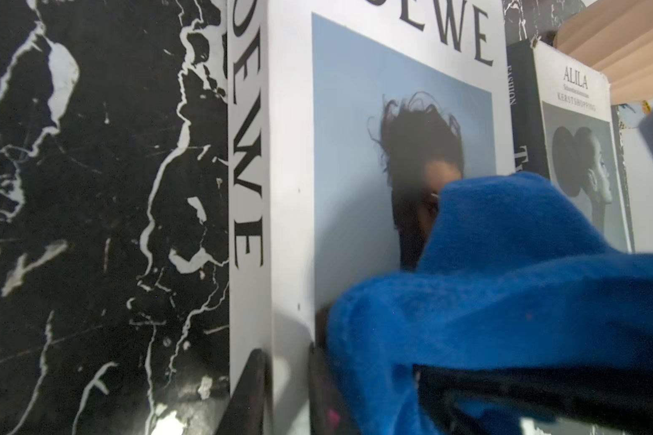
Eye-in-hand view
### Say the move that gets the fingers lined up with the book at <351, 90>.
Roughly 26 mm right and 75 mm up.

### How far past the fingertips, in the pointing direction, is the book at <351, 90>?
Roughly 64 mm ahead of the tips.

